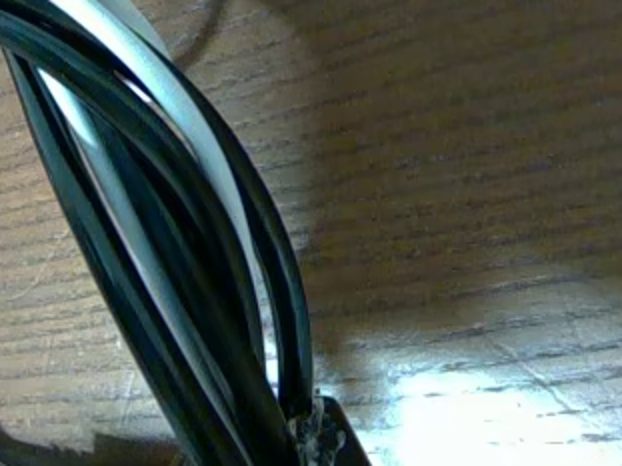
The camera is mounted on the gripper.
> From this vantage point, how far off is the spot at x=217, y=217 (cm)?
Approximately 9 cm.
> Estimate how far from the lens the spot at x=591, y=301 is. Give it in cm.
That's 10 cm.
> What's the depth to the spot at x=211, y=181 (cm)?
Maybe 9 cm.
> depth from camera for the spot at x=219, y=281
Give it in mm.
Approximately 88 mm.
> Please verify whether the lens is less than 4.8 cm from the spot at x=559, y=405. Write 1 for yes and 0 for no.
0
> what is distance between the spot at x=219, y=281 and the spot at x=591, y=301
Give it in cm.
I get 6 cm.
